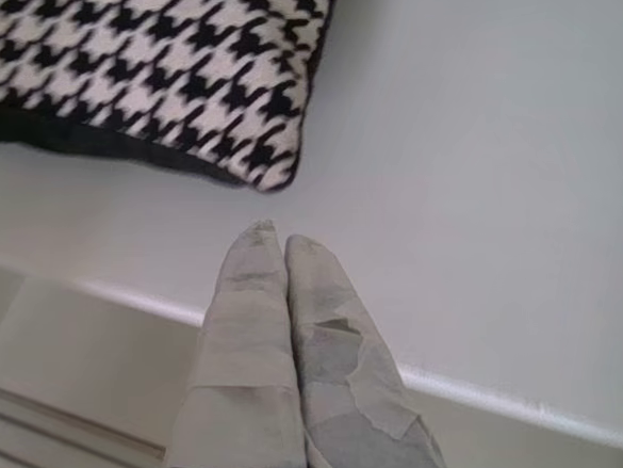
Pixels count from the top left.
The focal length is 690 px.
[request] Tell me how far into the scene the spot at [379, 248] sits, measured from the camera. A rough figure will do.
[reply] 33 cm
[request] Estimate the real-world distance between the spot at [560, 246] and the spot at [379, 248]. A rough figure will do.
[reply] 8 cm
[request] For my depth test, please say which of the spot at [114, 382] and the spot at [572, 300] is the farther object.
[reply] the spot at [114, 382]
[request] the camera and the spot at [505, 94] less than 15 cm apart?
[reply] no
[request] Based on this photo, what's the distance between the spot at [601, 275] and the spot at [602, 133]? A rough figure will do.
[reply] 8 cm
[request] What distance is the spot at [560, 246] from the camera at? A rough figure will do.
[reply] 33 cm
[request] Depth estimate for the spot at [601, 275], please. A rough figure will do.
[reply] 32 cm
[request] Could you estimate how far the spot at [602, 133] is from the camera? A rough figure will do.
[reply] 35 cm
